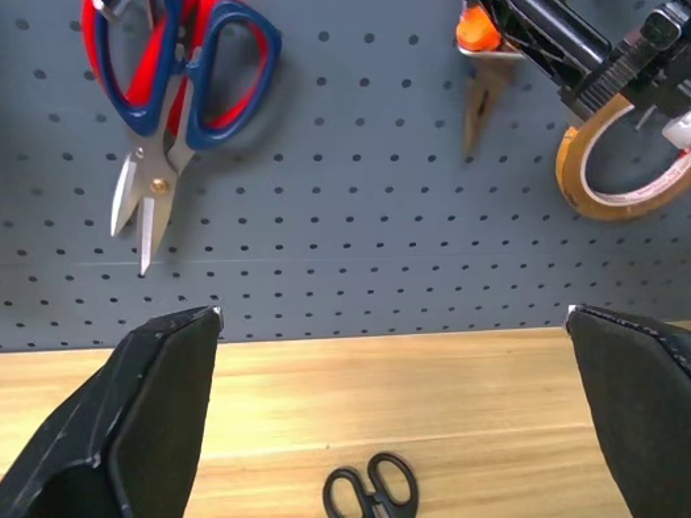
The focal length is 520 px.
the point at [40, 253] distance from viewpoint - 0.348m
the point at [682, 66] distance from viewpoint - 0.174m
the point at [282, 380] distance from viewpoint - 0.406m
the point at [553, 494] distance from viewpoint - 0.351m
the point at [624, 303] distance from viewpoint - 0.445m
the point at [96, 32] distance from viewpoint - 0.244m
